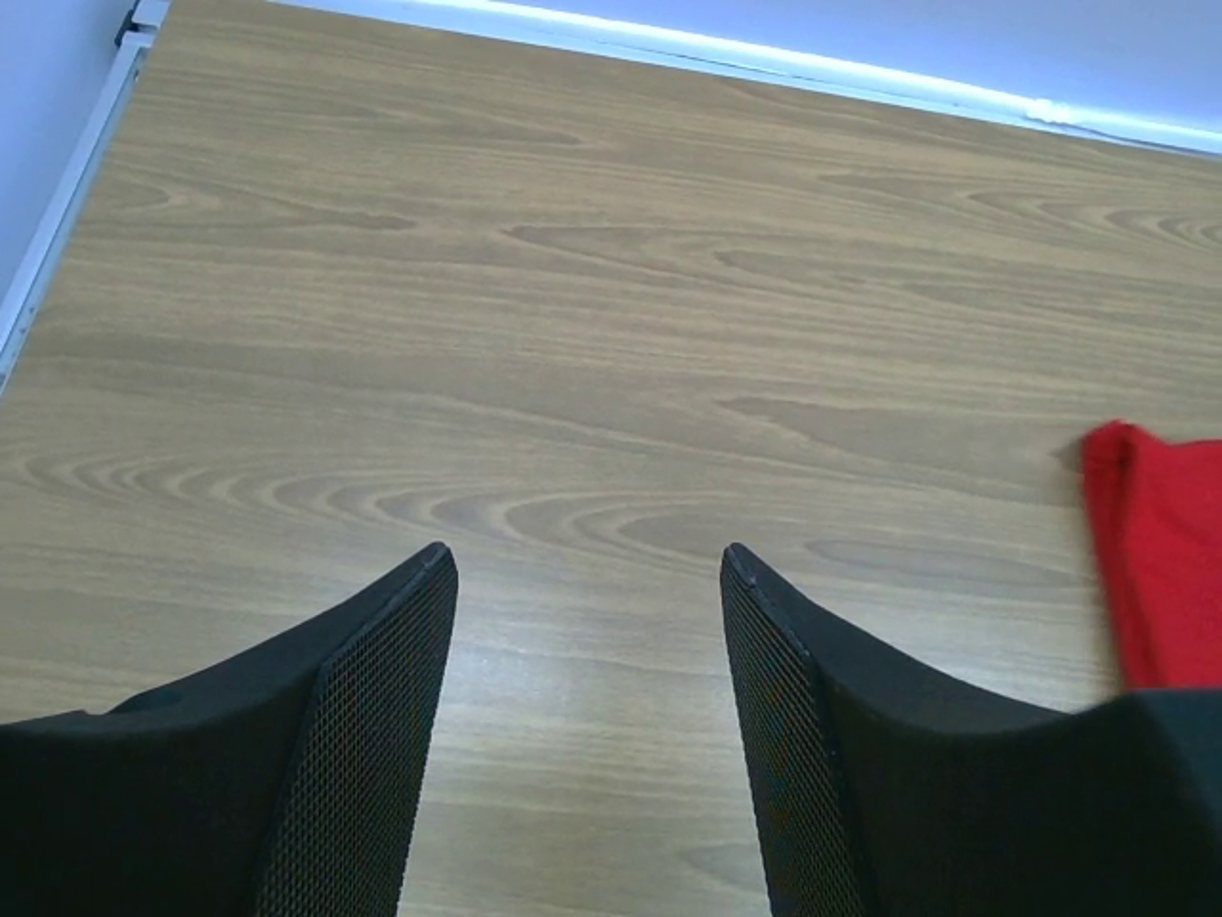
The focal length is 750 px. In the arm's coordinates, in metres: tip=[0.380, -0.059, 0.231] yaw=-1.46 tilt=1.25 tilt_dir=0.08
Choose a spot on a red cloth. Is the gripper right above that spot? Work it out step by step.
Red cloth: pixel (1152, 488)
Where the gripper would land: (552, 677)
Error right in the image: about 0.321 m
Error up in the image: about 0.101 m
Image right, in the arm's axes = (cos(yaw), sin(yaw)) = (cos(-1.46), sin(-1.46)) = (0.111, -0.994)
Image up, in the arm's axes = (-sin(yaw), cos(yaw)) = (0.994, 0.111)
Move = error right * image right + error up * image up = 0.321 * (0.111, -0.994) + 0.101 * (0.994, 0.111) = (0.136, -0.308) m
New position = tip + move = (0.380, -0.059) + (0.136, -0.308) = (0.516, -0.367) m
Distance to move = sqrt(0.136^2 + (-0.308)^2) = 0.337 m
Lined up (within 0.02 m)? 0.337 >= 0.02, so no
